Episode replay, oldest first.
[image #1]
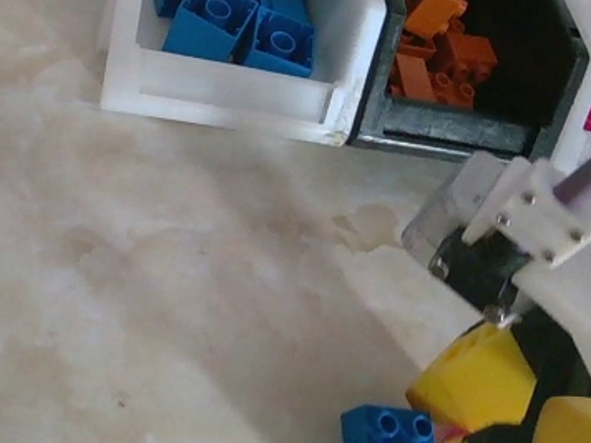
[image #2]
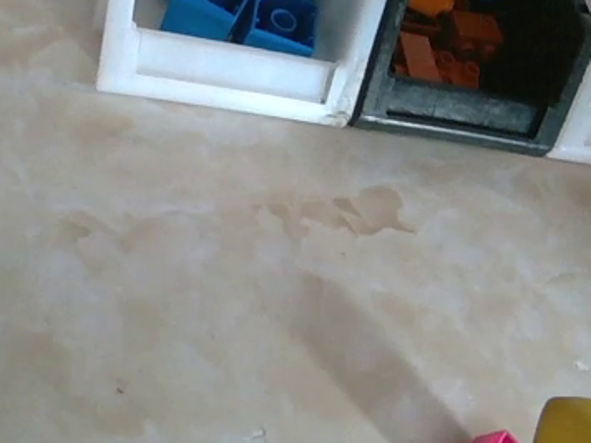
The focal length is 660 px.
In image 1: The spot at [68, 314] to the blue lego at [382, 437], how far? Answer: Best guess: 133 millimeters.
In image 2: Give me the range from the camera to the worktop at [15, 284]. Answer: Around 244 millimeters.
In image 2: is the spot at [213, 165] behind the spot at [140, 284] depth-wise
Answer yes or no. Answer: Yes
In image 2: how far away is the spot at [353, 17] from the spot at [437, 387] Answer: I get 171 millimeters.
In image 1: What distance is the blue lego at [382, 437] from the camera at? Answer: Roughly 268 millimeters from the viewpoint.
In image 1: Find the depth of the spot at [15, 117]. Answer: Its depth is about 284 millimeters.
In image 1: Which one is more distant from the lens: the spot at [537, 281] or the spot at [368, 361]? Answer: The spot at [368, 361] is deeper.
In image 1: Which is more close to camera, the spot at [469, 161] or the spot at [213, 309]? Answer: Pretty sure it's the spot at [469, 161].
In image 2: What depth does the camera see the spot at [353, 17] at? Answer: Its depth is about 299 millimeters.
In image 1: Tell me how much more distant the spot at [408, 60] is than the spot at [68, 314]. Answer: 108 millimeters behind.
